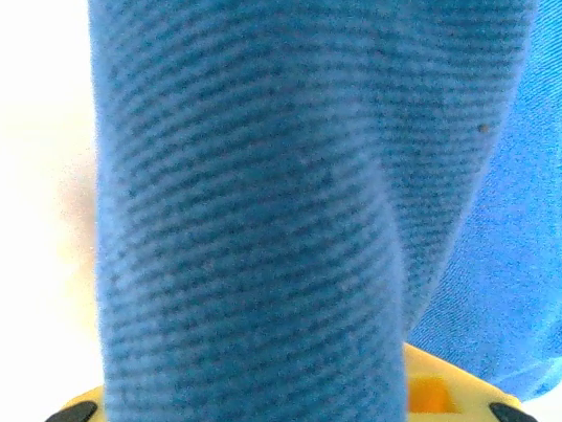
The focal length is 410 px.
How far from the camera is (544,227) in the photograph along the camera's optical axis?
155 millimetres

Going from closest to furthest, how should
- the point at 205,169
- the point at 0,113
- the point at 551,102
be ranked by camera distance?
the point at 205,169, the point at 0,113, the point at 551,102

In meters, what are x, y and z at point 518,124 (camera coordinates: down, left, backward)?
(-0.031, -0.085, -0.144)

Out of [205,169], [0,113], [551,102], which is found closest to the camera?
[205,169]

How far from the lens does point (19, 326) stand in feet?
0.309

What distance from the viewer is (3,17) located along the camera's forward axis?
0.082 metres

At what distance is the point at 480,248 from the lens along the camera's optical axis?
0.150m

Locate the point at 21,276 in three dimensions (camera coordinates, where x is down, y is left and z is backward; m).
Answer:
(0.015, 0.058, -0.092)

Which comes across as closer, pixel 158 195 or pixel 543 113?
pixel 158 195

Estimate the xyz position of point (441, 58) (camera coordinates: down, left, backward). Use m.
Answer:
(-0.024, -0.025, -0.062)

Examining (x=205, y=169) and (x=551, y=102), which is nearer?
(x=205, y=169)

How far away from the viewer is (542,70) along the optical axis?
5.55 inches

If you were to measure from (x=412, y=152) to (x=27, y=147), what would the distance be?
79 millimetres

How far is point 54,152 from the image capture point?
9.1 centimetres

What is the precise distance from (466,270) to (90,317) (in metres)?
0.125

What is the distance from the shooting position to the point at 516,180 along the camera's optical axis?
0.149 m

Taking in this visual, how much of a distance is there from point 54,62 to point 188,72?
0.186 ft

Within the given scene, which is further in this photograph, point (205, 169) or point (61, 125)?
point (61, 125)

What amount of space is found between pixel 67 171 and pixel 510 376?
6.86 inches

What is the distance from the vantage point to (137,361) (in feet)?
0.175

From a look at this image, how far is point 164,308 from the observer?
5.1 cm

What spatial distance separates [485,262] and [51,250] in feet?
0.463

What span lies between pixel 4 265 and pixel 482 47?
103mm
